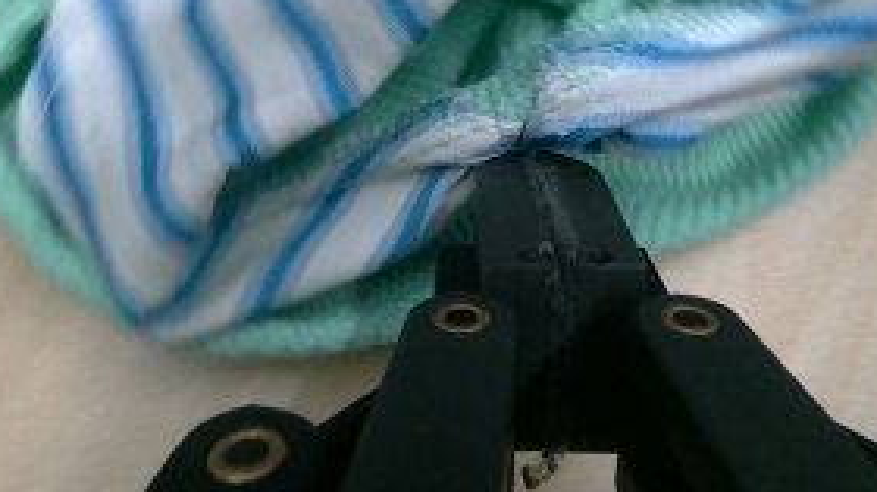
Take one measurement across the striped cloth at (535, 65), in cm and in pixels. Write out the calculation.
True span ≈ 12.9 cm
Opposite edges: (36, 65), (862, 65)
Apparent span = 862 - 36 = 826 px
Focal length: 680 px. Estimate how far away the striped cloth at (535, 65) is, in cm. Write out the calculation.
Distance from the camera = focal length · true span / apparent span = 680 · 12.9 / 826 = 10.6 cm
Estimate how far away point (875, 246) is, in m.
0.13
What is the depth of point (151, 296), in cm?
8.8
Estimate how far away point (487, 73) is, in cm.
10.4
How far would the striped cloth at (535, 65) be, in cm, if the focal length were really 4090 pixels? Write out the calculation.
Distance from the camera = focal length · true span / apparent span = 4090 · 12.9 / 826 = 63.9 cm
